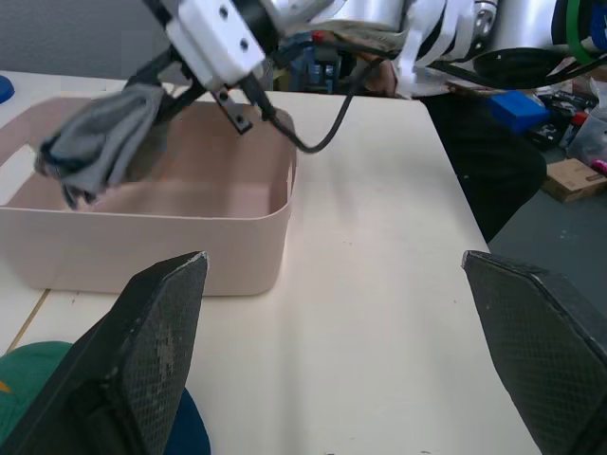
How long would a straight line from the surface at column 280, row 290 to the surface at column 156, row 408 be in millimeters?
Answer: ~262 millimetres.
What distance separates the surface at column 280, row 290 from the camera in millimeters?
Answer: ~326 millimetres.
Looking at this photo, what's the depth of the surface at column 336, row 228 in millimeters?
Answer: ~386 millimetres.
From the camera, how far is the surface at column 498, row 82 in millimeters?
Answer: ~328 millimetres.
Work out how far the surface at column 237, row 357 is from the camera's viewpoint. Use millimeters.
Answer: ~280 millimetres.
